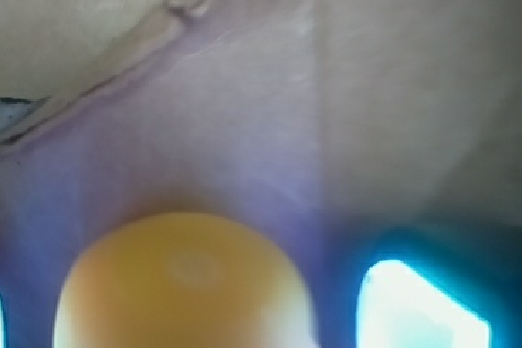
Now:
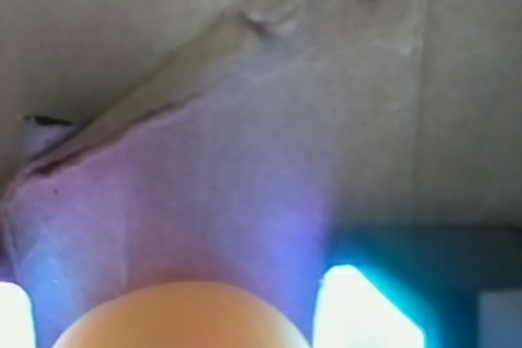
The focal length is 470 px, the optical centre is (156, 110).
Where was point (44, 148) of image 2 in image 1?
[8, 124]
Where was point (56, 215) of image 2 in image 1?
[22, 179]
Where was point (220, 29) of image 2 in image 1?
[152, 19]
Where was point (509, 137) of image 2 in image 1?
[397, 100]
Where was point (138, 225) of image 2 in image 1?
[92, 185]
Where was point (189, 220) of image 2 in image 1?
[134, 180]
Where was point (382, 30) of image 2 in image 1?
[282, 16]
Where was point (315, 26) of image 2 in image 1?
[228, 14]
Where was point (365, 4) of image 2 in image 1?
out of view
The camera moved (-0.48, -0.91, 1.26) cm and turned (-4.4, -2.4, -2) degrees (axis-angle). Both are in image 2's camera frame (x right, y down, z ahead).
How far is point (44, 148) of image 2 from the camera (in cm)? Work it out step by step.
In image 1: (8, 124)
Lens distortion: small
Without the rotation = (8, 124) rotated by (4.4, 2.4, 2) degrees = (29, 83)
Parallax in y = 83 - 148 = -65 px
Pixels from centre = 83 - 110 = -27 px
Depth = (focal length * move down - pixels from centre * move ahead) / parallax = (470 * (-0.91) - (-27) * 1.26) / (-65) = (-427.7 - (-34.02)) / (-65) = -393.68 / (-65) = 6.1 cm
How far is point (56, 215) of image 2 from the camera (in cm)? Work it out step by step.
In image 1: (22, 179)
Lens distortion: small
Without the rotation = (22, 179) rotated by (4.4, 2.4, 2) degrees = (42, 138)
Parallax in y = 138 - 215 = -77 px
Pixels from centre = 138 - 110 = 28 px
Depth = (focal length * move down - pixels from centre * move ahead) / parallax = (470 * (-0.91) - 28 * 1.26) / (-77) = (-427.7 - 35.28) / (-77) = -462.98 / (-77) = 6.0 cm
